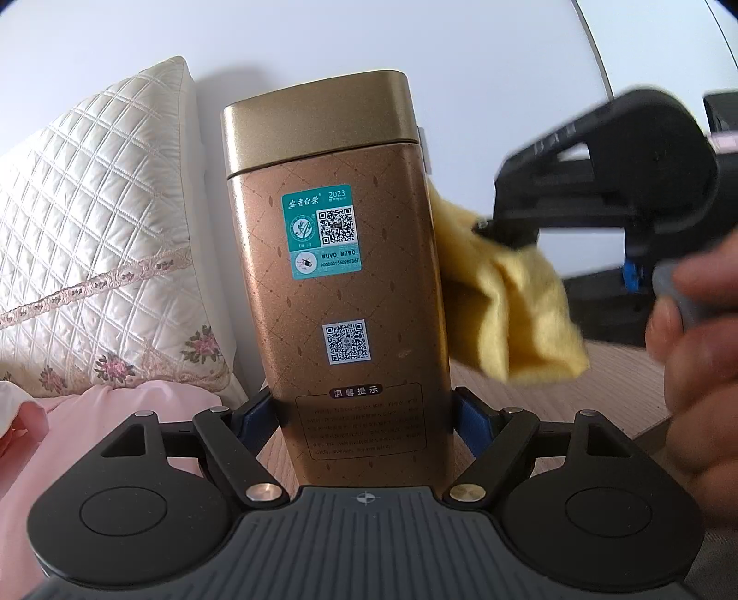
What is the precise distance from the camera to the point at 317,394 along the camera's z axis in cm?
11.4

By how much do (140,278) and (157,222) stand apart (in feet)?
0.277

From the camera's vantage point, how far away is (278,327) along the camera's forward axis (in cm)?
11.0

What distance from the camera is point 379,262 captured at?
10.5cm

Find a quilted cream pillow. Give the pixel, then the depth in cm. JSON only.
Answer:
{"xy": [92, 240], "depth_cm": 39.5}

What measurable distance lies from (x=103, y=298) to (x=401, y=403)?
0.537 m

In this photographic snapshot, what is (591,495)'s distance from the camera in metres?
0.056

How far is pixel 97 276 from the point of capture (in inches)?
16.09

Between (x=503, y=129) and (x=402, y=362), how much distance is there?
2.078ft

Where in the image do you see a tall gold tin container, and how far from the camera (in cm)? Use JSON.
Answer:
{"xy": [350, 295], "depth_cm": 10.7}

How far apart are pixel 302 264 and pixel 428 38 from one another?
66.7 centimetres

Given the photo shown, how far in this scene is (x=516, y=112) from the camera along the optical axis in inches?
22.51

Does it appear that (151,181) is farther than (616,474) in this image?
Yes

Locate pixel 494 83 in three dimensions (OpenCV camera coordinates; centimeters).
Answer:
(20.5, -44.8, 55.3)

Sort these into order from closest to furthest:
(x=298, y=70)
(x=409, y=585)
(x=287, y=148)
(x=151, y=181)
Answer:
1. (x=409, y=585)
2. (x=287, y=148)
3. (x=151, y=181)
4. (x=298, y=70)

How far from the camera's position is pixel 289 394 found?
0.115m

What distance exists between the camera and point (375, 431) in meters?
0.118

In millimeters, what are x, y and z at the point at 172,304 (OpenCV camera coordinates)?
(-308, -18, 443)

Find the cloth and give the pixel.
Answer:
(512,304)

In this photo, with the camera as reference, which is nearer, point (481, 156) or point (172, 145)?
point (172, 145)
